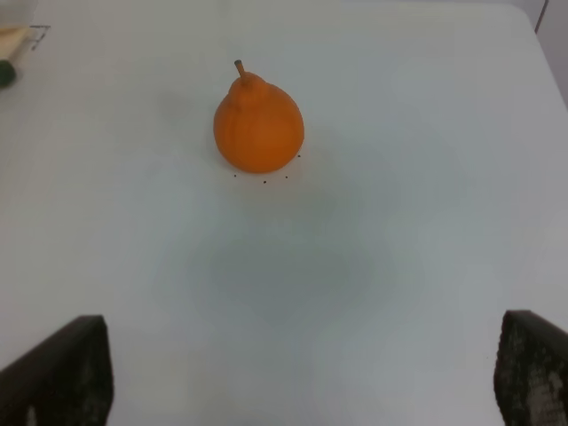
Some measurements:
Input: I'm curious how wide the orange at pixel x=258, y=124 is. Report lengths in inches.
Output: 3
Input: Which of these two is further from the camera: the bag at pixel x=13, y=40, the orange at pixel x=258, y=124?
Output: bag
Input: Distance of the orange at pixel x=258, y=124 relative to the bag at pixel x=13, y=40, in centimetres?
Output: 33
